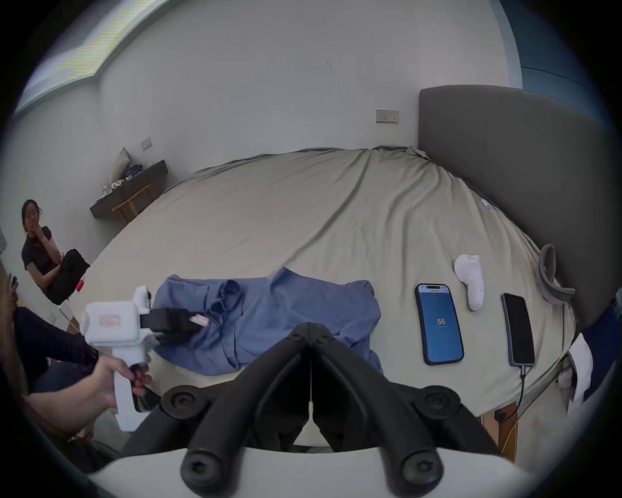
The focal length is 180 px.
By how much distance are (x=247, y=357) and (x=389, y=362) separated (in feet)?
0.669

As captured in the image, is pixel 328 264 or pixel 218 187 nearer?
pixel 328 264

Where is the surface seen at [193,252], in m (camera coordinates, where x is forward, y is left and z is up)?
(0.467, 0.342, -0.009)

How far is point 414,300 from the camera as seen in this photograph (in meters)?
0.287

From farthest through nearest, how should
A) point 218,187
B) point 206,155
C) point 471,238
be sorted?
point 206,155 → point 218,187 → point 471,238

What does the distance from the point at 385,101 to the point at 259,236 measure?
1.299 m

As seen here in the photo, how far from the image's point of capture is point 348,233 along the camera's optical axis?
0.447 metres

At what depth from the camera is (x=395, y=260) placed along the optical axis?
1.193ft

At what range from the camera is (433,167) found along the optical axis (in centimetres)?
81.7

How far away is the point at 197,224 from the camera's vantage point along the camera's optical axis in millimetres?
594

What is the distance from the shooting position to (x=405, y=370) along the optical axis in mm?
204

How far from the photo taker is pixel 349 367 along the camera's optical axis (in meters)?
0.065

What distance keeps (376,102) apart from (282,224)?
1.201 metres

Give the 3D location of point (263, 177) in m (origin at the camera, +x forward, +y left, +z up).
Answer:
(0.865, 0.239, 0.361)

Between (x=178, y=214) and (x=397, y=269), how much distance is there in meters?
0.899

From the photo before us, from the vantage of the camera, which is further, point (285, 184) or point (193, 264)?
point (285, 184)

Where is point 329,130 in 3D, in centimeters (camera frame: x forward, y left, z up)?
(116.1, -13.9, 86.7)

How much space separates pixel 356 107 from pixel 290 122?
494 mm

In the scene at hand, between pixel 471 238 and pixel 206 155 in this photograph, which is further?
pixel 206 155

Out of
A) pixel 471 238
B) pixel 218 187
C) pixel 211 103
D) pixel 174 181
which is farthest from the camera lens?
pixel 174 181

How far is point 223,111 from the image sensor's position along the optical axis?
105.8cm

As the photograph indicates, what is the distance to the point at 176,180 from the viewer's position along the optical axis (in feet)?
4.786

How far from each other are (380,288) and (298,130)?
1.298m
